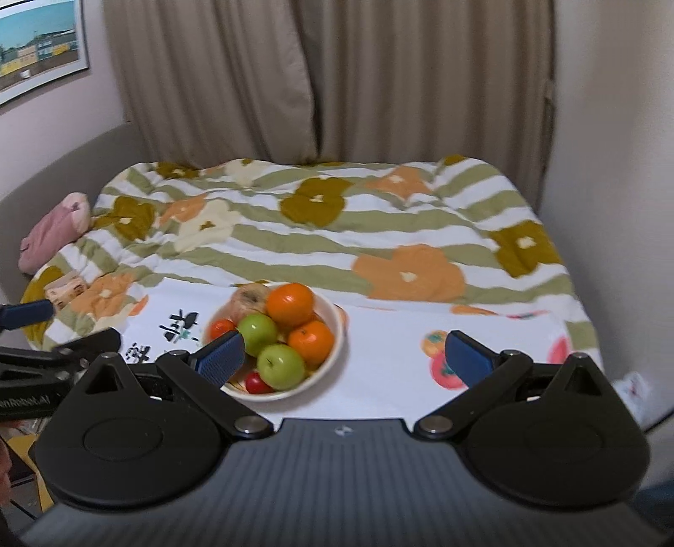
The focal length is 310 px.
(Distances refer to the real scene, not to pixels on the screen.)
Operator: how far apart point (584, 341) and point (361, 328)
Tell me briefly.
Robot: Around 49.1 cm, point to point.
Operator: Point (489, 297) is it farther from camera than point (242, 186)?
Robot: no
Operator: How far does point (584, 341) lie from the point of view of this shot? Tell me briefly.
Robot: Estimated at 49.4 cm.
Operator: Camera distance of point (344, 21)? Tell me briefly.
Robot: Close to 99.4 cm.
